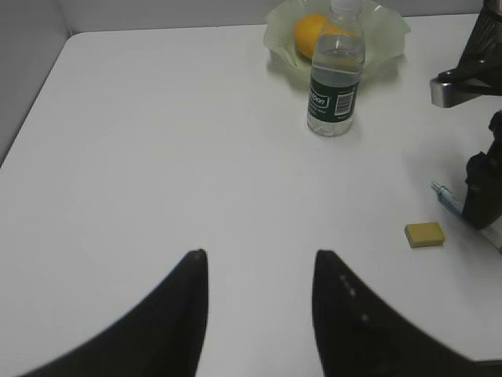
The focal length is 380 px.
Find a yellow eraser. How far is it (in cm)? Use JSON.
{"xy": [424, 235], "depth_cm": 38.4}
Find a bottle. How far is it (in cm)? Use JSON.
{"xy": [339, 55], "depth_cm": 41.9}
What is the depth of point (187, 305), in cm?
9.1
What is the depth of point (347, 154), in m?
0.47
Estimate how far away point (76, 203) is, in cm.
43.5
